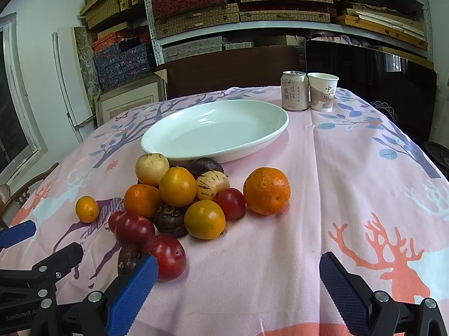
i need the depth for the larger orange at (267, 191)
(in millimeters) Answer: Roughly 181 mm.
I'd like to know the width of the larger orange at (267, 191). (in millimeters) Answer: Roughly 46 mm.
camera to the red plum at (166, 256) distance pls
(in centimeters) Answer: Roughly 14.5 cm.
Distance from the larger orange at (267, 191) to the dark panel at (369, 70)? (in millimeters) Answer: Roughly 1186 mm.
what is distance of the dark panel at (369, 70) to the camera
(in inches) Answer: Roughly 31.2 in.
